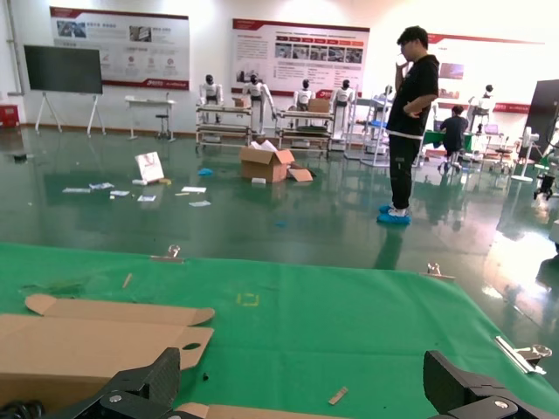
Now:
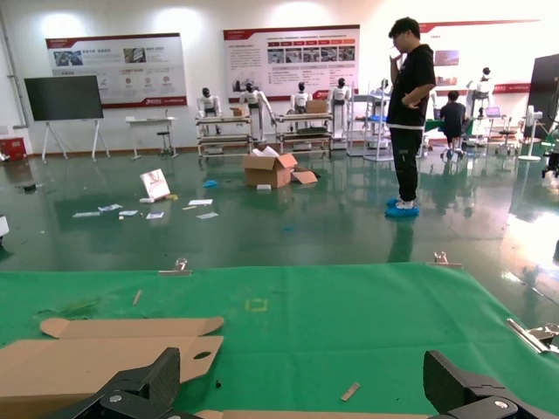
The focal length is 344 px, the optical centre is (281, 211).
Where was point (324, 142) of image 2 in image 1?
[323, 142]
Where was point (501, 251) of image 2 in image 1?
[486, 267]
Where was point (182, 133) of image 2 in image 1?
[182, 118]
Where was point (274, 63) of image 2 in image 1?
[281, 57]
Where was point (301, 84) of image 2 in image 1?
[306, 81]
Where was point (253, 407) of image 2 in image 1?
[240, 403]
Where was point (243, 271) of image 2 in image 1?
[236, 263]
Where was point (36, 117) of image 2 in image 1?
[32, 86]
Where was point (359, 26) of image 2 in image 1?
[369, 30]
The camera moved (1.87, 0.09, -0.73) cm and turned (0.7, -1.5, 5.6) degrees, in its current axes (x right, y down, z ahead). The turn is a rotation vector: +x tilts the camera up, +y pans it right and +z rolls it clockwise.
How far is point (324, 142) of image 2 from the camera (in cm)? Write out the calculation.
In image 1: (323, 142)
Lens distortion: small
Without the rotation = (323, 142) rotated by (-0.7, 1.5, -5.6) degrees = (325, 142)
Disparity in x = 325 - 324 = 1 px, too small to triangulate
Depth ≈ 701.1 cm
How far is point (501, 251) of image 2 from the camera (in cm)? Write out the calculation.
In image 1: (486, 267)
Lens distortion: small
Without the rotation = (486, 267) rotated by (-0.7, 1.5, -5.6) degrees = (504, 251)
Disparity in x = 504 - 501 = 3 px, too small to triangulate
Depth ≈ 273.5 cm
